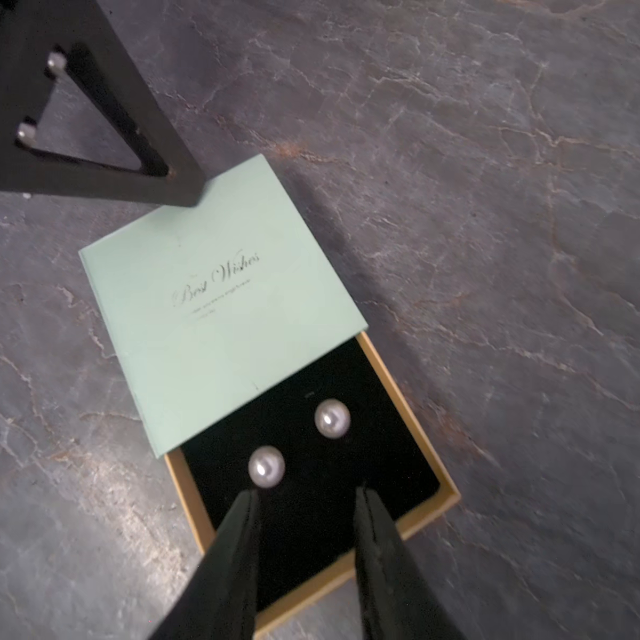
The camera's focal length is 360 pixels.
Operator: how far do the fingers have to go forward to get to the light cardboard jewelry box at (234, 323)
Robot: 6.1 centimeters
Operator: What lateral offset do the fingertips have to make up to be aligned with the light cardboard jewelry box at (234, 323)?
Robot: 2.8 centimeters left
